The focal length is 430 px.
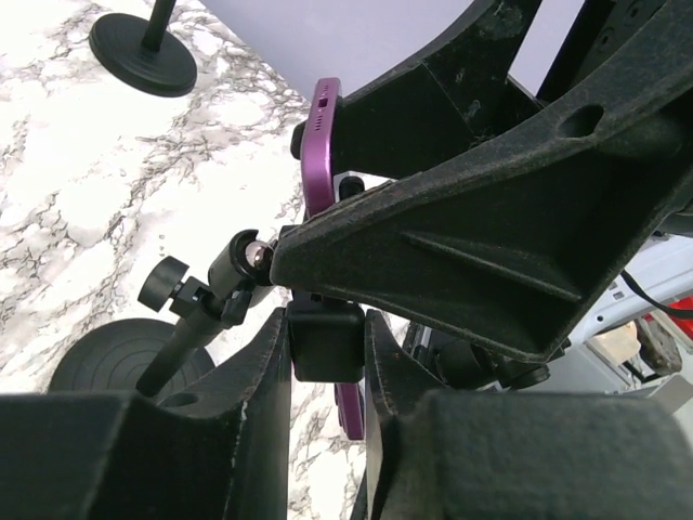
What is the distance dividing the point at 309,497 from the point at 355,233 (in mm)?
309

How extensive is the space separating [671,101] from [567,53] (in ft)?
0.254

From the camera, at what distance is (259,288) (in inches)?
7.09

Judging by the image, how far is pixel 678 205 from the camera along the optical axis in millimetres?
87

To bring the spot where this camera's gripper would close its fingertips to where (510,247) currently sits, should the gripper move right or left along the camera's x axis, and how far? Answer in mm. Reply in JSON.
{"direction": "right", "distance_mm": 49}

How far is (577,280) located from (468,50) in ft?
0.324

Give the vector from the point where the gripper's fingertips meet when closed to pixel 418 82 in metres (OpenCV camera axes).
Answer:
(0.033, -0.089, 0.014)

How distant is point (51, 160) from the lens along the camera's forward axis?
13.95 inches

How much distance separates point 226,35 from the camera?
24.17 inches

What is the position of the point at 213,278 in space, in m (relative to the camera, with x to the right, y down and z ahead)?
(-0.059, 0.006, 0.183)

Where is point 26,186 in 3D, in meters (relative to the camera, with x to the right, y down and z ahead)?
(-0.255, -0.062, 0.331)

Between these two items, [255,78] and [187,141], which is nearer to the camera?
[187,141]

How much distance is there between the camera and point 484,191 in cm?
10.0

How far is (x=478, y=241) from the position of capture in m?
0.109

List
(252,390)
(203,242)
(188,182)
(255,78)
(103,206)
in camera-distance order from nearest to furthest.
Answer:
(252,390) < (103,206) < (203,242) < (188,182) < (255,78)

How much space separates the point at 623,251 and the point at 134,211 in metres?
0.383

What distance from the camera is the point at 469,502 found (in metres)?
0.031

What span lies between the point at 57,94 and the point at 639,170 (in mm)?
471

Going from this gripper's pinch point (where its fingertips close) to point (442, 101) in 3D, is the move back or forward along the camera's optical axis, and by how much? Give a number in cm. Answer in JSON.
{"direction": "forward", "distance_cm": 1.8}

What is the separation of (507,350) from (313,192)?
68 millimetres

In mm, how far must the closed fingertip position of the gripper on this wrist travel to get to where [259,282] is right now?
43

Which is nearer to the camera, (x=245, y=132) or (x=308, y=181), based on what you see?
(x=308, y=181)

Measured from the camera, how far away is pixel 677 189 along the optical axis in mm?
85

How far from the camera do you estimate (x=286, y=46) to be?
64.1cm

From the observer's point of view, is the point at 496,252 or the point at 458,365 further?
the point at 458,365

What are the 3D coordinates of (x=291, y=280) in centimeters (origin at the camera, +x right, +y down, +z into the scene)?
(-1.6, 0.4, 11.4)

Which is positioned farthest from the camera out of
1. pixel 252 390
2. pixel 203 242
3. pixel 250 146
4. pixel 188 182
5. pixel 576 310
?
pixel 250 146
